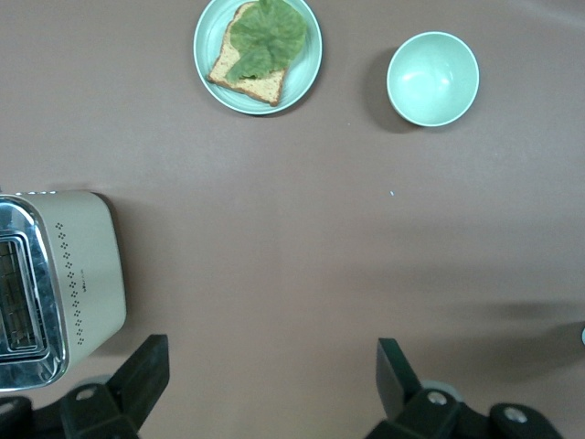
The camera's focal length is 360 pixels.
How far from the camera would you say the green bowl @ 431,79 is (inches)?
22.1 in
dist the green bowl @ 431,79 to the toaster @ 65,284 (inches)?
24.1 in
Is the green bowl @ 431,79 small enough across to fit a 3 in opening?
no
